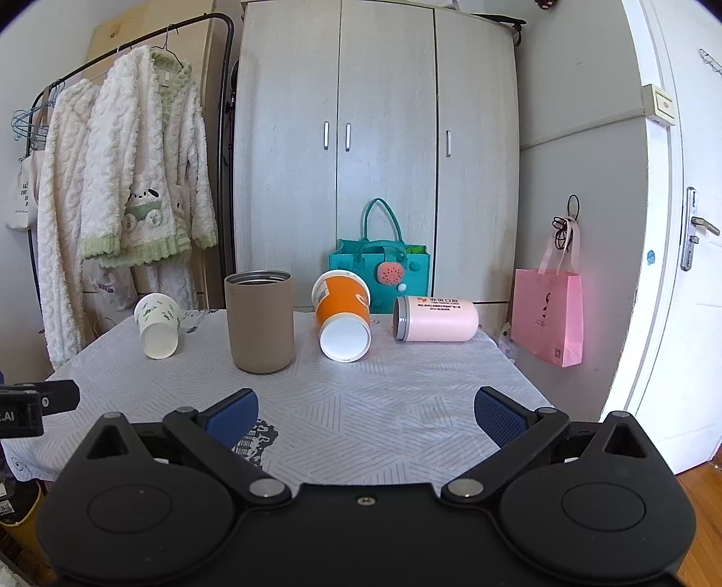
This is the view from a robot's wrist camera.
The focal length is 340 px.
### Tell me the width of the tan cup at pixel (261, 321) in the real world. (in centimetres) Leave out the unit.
7.2

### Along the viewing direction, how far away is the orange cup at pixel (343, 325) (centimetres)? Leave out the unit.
37.5

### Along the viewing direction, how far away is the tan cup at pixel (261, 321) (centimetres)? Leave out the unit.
33.0

